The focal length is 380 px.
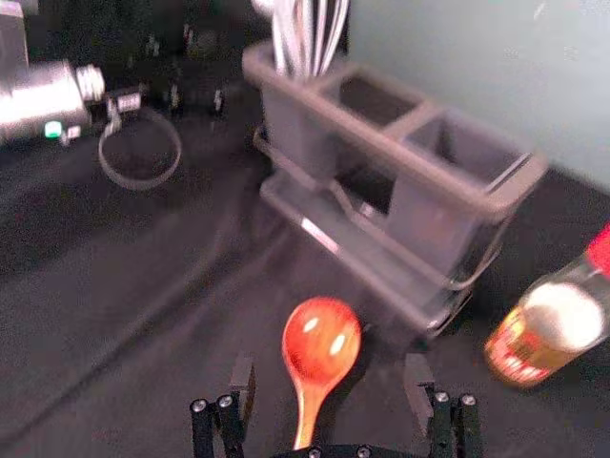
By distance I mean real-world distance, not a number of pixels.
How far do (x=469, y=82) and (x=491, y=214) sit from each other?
69.4 centimetres

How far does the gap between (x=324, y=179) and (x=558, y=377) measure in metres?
0.260

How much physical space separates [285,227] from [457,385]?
0.215 meters

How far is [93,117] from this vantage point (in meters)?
0.367

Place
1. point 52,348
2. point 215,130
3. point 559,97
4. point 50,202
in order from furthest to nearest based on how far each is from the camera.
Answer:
point 559,97 > point 215,130 > point 50,202 > point 52,348

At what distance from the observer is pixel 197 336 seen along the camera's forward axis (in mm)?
327

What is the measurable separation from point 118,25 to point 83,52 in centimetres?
8.4

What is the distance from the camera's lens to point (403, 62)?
33.97 inches

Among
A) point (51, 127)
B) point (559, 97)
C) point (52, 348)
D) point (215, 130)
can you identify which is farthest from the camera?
point (559, 97)

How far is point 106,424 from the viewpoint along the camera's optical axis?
28.9 centimetres

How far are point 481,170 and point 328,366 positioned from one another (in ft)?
0.601

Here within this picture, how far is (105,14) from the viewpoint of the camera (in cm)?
68.4

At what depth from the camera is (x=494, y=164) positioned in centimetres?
23.8

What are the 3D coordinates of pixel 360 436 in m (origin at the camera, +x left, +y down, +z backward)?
(-0.042, 0.152, -0.275)

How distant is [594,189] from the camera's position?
0.419 meters

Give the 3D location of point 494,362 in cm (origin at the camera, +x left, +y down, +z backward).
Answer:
(-14.6, 10.1, -28.6)

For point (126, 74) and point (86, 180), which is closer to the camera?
point (126, 74)

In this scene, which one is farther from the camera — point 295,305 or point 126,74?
point 126,74

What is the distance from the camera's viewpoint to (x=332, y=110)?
0.257 meters

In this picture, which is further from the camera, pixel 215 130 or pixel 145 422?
pixel 215 130

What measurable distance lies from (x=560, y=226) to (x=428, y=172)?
26.5cm

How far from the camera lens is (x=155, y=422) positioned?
0.289 meters

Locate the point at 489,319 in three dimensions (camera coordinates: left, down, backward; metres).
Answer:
(-0.163, 0.078, -0.328)
